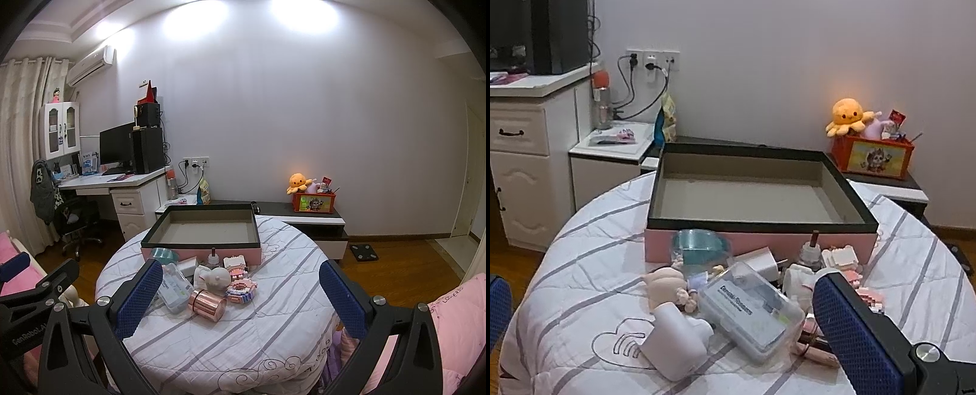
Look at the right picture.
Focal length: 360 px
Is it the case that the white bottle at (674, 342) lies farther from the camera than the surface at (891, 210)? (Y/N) N
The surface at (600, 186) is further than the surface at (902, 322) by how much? Approximately 40.5 inches
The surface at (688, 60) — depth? Approximately 59.1 inches
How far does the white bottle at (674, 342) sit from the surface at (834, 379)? Approximately 5.9 inches
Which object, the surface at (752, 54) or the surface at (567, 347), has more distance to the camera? The surface at (752, 54)
